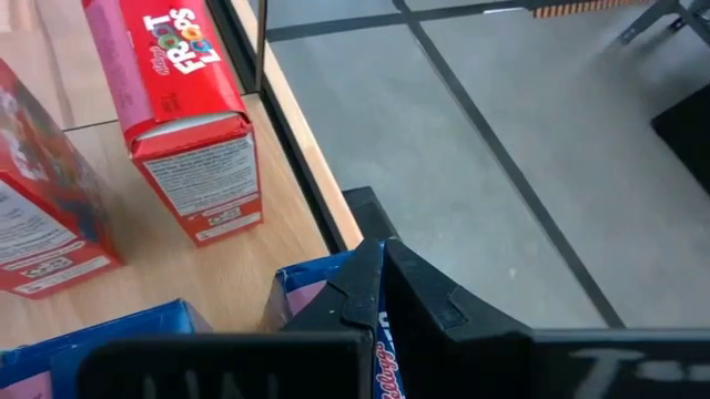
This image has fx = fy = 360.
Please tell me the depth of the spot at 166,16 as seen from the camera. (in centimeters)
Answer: About 12.7 cm
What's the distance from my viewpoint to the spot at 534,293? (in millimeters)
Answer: About 1265 mm
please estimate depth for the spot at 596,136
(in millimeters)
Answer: About 1700 mm
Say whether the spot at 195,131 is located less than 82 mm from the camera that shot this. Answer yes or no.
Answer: No
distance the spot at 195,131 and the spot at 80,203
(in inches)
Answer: About 3.6 in
